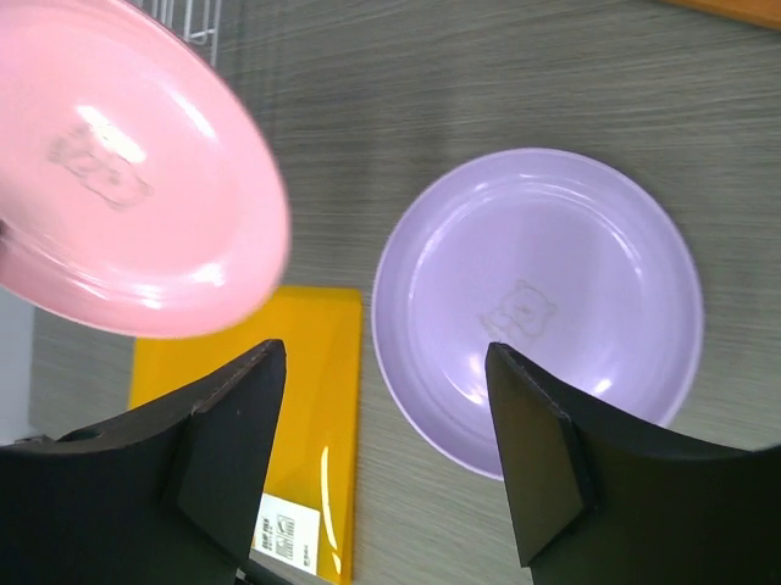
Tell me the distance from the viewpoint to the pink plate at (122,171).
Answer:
23.7 cm
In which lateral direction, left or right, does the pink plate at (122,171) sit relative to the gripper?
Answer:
Left
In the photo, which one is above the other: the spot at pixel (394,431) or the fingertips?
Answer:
The fingertips
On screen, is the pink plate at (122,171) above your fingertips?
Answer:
Yes
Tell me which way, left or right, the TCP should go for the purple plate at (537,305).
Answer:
Right
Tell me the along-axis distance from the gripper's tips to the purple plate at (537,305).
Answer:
10.0 cm
